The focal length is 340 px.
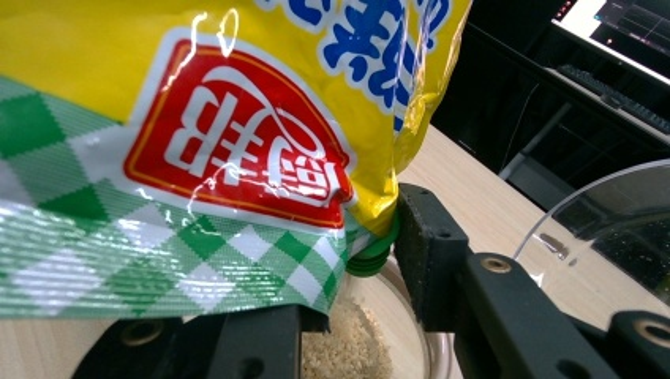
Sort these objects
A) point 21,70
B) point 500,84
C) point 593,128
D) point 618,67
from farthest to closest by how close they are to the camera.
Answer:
point 500,84 → point 593,128 → point 618,67 → point 21,70

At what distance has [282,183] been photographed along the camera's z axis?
6.3cm

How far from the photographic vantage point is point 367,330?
11.4 cm

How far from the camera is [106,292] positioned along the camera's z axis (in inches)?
1.77

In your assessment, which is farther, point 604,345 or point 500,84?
point 500,84

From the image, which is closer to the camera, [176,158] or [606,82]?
[176,158]

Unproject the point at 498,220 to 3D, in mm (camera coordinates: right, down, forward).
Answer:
(200, 38, 418)

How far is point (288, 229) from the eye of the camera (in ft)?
0.214

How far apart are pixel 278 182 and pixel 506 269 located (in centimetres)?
5.0

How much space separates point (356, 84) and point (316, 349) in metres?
0.077

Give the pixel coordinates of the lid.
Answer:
(609, 229)

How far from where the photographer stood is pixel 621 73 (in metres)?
1.322

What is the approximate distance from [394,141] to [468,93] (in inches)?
74.14

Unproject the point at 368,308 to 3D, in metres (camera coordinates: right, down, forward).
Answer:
(0.012, 0.043, 0.123)

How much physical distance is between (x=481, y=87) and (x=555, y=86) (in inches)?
29.26

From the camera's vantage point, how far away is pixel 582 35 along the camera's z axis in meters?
1.295

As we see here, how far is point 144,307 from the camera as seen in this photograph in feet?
0.157

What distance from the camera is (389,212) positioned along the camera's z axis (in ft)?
0.299
